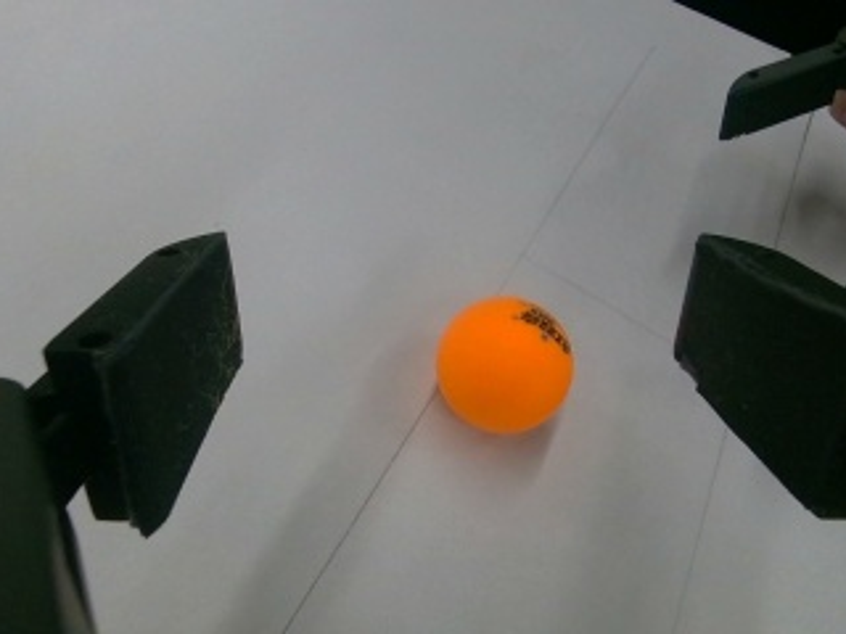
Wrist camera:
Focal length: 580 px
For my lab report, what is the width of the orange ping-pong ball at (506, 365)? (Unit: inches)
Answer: about 1.5 in
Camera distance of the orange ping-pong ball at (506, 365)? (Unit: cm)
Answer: about 15.2 cm
